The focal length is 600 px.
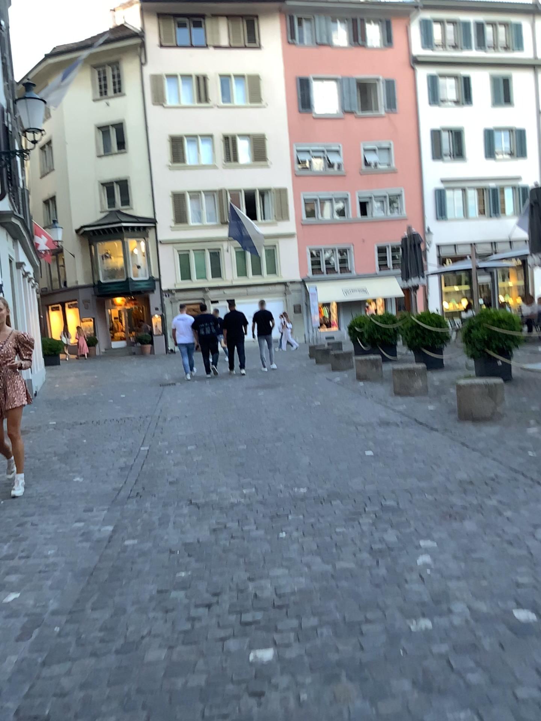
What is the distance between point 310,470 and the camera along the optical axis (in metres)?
4.79

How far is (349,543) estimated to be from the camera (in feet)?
10.7

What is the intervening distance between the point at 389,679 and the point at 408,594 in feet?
2.04

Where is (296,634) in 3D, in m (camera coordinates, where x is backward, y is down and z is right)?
(-2.40, 1.12, 0.11)

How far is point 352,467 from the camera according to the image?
4789mm

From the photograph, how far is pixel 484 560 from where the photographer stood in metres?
2.93

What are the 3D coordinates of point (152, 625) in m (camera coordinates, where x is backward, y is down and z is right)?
(-2.60, 1.18, -0.51)

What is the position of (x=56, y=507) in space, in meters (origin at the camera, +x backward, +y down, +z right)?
(-4.47, 1.15, -1.59)

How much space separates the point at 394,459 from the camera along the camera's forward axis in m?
4.96

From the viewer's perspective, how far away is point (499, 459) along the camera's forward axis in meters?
4.73

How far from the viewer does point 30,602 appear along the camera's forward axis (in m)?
2.94

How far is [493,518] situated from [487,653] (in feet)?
4.68

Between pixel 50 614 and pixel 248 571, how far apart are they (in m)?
0.95

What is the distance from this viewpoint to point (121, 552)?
3.49 meters

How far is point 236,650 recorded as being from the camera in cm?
233
